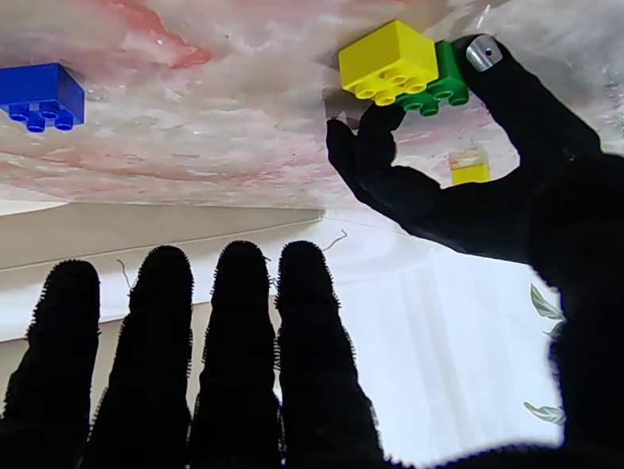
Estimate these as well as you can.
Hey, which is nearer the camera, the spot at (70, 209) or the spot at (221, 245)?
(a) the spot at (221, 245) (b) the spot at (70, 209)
(b) the spot at (70, 209)

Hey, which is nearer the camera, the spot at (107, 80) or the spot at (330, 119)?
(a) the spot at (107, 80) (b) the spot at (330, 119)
(a) the spot at (107, 80)

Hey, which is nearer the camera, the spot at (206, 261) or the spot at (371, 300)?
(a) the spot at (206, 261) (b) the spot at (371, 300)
(a) the spot at (206, 261)

